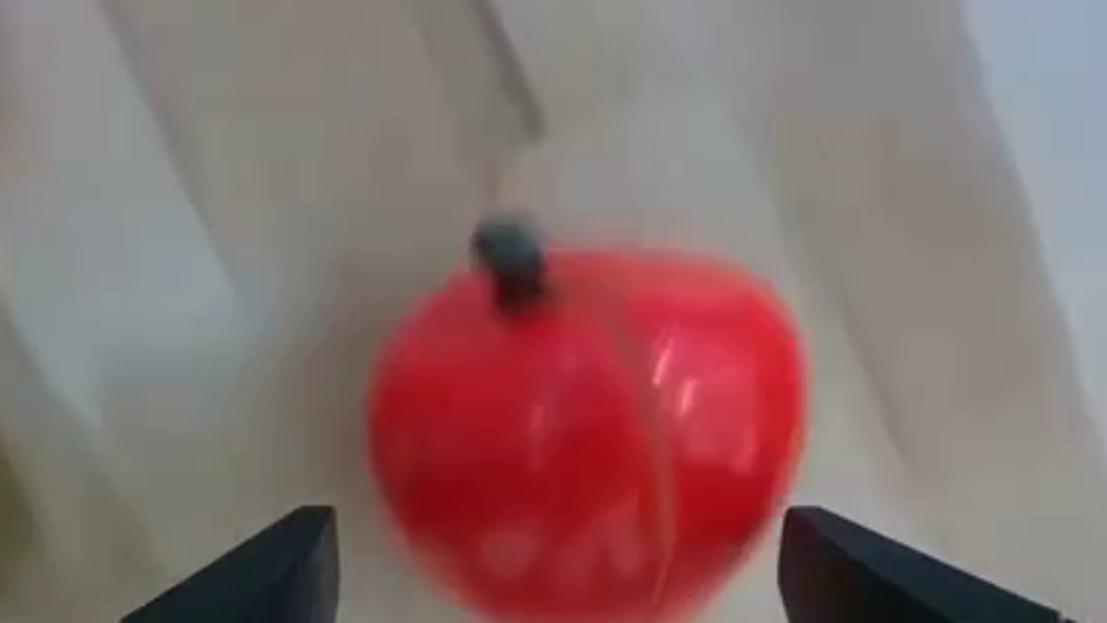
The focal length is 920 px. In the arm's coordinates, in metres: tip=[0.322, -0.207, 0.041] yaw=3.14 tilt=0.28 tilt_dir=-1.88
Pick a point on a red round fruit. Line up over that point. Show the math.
Red round fruit: pixel (588, 409)
Going straight down, the gripper lands at: (590, 546)
Error right in the image ≈ -0.001 m
Error up in the image ≈ 0.017 m
Image right, in the arm's axes = (cos(yaw), sin(yaw)) = (cos(3.14), sin(3.14)) = (-1.000, 0.002)
Image up, in the arm's axes = (-sin(yaw), cos(yaw)) = (-0.002, -1.000)
Move = error right × image right + error up × image up = -0.001 × (-1.000, 0.002) + 0.017 × (-0.002, -1.000) = (0.001, -0.017) m
New position = tip + move = (0.322, -0.207) + (0.001, -0.017) = (0.323, -0.224) m
Length of the move = √(0.001² + (-0.017)²) = 0.017 m
Lined up already (within 0.02 m)? 0.017 < 0.02, so yes
